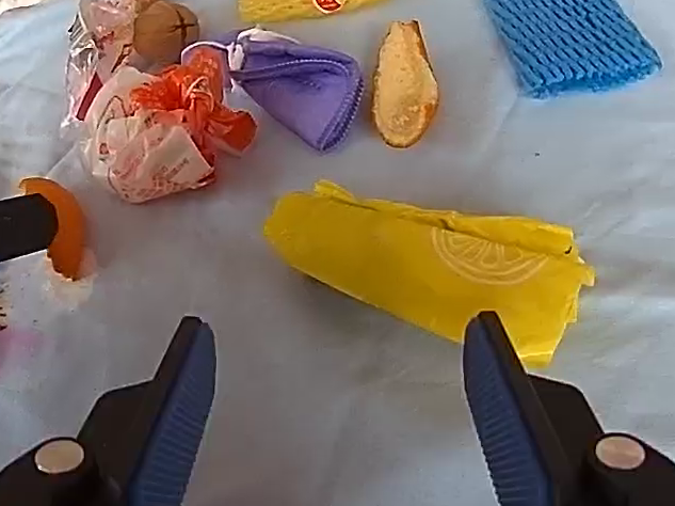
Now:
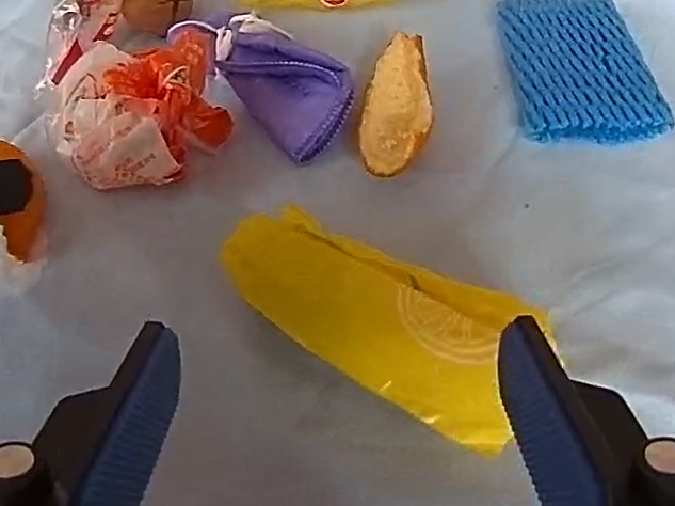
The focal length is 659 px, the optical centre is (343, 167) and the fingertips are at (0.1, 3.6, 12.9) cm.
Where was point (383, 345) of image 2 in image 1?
[428, 285]
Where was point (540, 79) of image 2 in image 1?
[531, 43]
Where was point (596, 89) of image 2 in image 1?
[584, 44]
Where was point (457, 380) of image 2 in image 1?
[501, 302]
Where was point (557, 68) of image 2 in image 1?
[545, 32]
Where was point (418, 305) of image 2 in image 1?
[453, 243]
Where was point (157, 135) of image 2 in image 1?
[188, 141]
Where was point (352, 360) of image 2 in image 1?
[403, 303]
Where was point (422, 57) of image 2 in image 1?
[421, 39]
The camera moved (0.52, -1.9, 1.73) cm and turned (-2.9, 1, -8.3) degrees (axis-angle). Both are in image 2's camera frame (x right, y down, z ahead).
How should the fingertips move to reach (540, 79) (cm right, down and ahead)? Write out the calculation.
In image 1: (531, 43)
Lens distortion: small
With the camera's turn undone = (531, 43) rotated by (2.9, -1, 8.3) degrees = (539, 37)
Parallax in y = 37 − 79 = -42 px
Pixels from centre = 37 − 167 = -130 px
Depth = (focal length × move down − pixels from centre × move ahead) ÷ parallax = (659 × (-1.9) − (-130) × 1.73) ÷ (-42) = (-1252.1 − (-224.9)) ÷ (-42) = -1027.2 ÷ (-42) = 24.5 cm
Right of the camera ≈ 7.6 cm
Down from the camera ≈ -3.4 cm
Offset = (right, down, depth) − fingertips = (7.6, -3.4, 24.5) − (0.1, 3.6, 12.9) = (7.5, -7.0, 11.6) cm
Would the fingertips close on that exact spot? no
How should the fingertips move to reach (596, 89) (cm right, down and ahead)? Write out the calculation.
In image 1: (584, 44)
Lens distortion: significant, but it mostly cancels in the depth
With the camera's turn undone = (584, 44) rotated by (2.9, -1, 8.3) degrees = (591, 46)
Parallax in y = 46 − 89 = -43 px
Pixels from centre = 46 − 167 = -121 px
Depth = (focal length × move down − pixels from centre × move ahead) ÷ parallax = (659 × (-1.9) − (-121) × 1.73) ÷ (-43) = (-1252.1 − (-209.33)) ÷ (-43) = -1042.77 ÷ (-43) = 24.3 cm
Right of the camera ≈ 9.9 cm
Down from the camera ≈ -3.0 cm
Offset = (right, down, depth) − fingertips = (9.9, -3.0, 24.3) − (0.1, 3.6, 12.9) = (9.8, -6.6, 11.4) cm
Would the fingertips close on that exact spot? no
